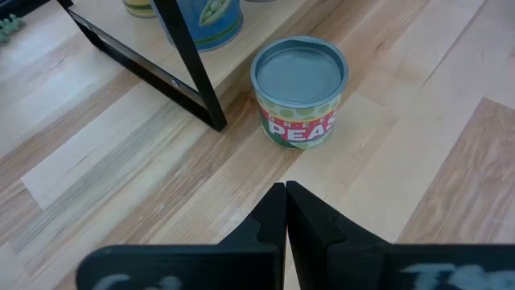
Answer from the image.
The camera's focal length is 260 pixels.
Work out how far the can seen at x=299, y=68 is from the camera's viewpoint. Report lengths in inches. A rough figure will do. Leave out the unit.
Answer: 7
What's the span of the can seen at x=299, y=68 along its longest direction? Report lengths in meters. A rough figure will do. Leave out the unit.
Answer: 0.08
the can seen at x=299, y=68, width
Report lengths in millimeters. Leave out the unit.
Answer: 55
